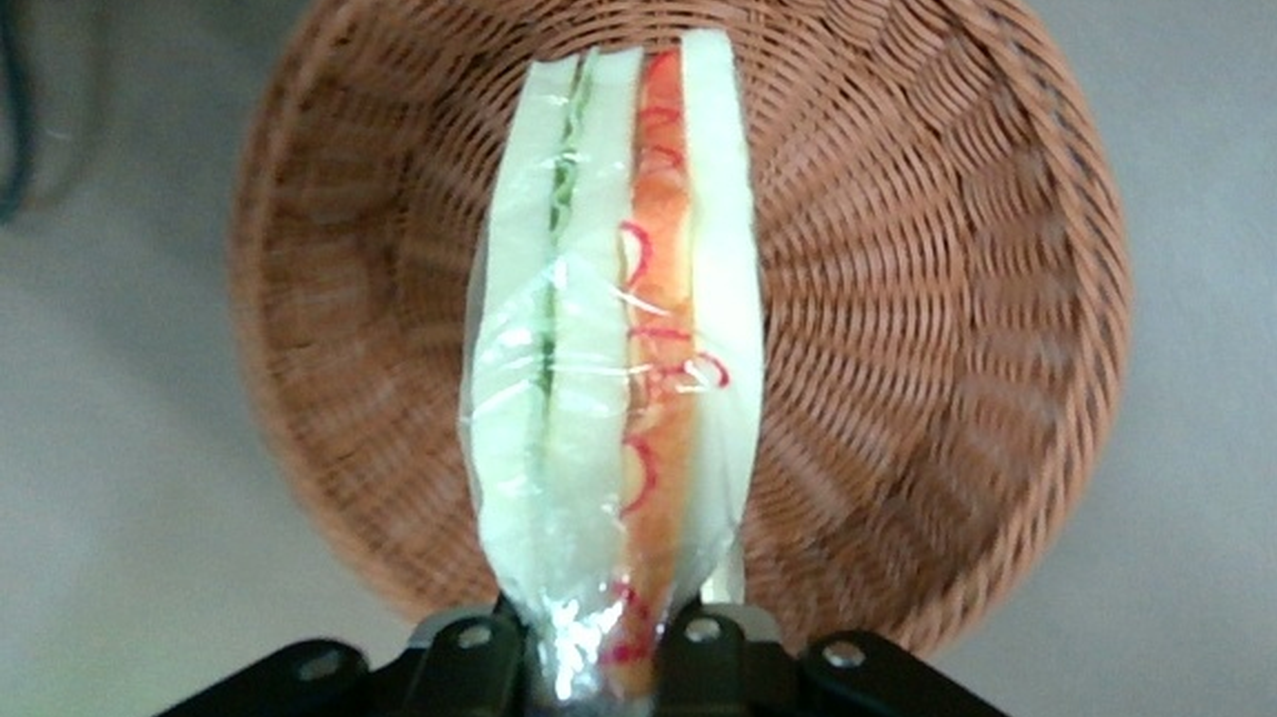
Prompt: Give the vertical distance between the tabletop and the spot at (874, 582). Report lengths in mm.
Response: 37

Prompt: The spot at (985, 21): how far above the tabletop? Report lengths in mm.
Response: 58

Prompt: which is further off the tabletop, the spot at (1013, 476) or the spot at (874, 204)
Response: spot at (1013, 476)

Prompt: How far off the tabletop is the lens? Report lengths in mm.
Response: 320

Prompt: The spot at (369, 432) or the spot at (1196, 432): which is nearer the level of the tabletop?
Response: spot at (1196, 432)

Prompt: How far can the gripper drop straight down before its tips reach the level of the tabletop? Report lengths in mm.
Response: 174

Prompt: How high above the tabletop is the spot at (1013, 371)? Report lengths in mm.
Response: 34

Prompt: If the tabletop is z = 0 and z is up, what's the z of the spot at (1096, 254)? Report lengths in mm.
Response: 54

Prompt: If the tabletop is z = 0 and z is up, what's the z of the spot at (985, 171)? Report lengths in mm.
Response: 26

